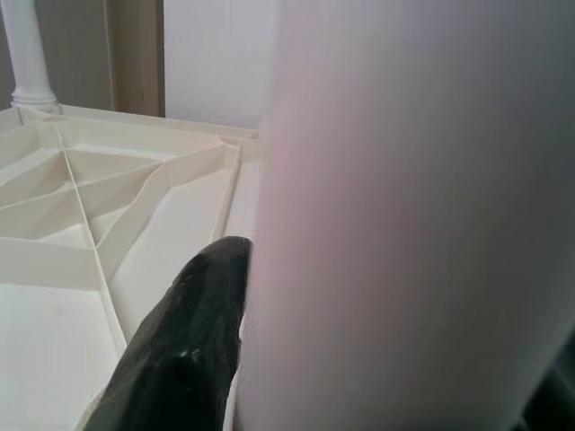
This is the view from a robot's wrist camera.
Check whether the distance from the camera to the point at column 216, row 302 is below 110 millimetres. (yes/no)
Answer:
Yes.
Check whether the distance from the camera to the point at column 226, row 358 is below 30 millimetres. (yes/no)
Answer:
No.
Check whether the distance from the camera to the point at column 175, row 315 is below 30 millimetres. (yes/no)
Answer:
No.
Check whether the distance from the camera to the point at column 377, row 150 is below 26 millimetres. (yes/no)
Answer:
No.
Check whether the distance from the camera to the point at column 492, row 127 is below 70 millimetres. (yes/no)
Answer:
Yes.
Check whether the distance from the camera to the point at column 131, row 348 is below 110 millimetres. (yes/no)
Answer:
Yes.
